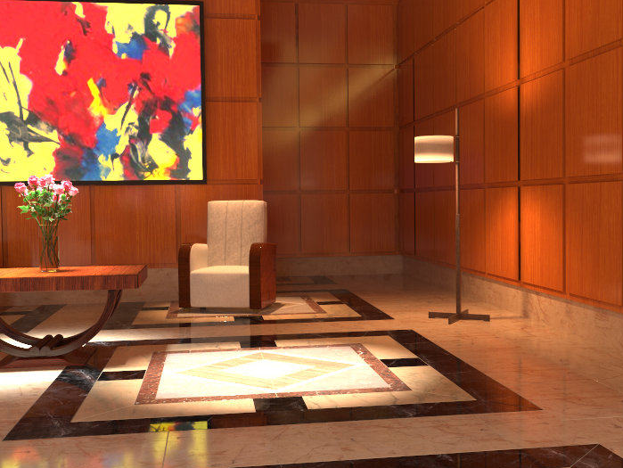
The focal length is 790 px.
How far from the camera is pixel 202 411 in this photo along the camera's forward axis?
3594mm

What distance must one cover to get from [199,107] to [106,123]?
2.87 ft

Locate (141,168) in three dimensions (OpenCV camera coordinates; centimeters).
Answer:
(-161, -62, 754)

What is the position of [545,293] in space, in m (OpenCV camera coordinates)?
(1.76, 0.45, 5.89)

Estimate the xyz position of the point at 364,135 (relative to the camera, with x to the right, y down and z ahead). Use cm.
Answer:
(69, -125, 1009)

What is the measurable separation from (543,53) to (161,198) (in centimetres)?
380

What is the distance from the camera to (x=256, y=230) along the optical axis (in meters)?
7.15

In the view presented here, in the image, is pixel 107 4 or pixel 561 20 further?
pixel 107 4

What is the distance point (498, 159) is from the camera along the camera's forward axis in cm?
666

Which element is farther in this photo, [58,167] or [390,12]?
[390,12]

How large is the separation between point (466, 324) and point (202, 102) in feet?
11.0

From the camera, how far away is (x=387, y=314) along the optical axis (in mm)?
6584

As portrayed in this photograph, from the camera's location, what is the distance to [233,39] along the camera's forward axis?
767 centimetres

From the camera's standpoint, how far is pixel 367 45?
1005 cm

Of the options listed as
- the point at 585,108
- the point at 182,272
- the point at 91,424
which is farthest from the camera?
the point at 182,272

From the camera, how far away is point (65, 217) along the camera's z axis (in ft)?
24.7

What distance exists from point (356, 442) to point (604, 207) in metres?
2.63

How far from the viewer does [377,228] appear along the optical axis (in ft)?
33.3

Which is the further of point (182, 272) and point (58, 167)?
point (58, 167)

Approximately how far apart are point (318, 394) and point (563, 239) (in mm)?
2482

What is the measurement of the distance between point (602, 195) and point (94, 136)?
4.69 meters

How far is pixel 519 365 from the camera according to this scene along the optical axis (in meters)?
4.46

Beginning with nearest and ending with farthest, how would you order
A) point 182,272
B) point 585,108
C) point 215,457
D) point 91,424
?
point 215,457 < point 91,424 < point 585,108 < point 182,272
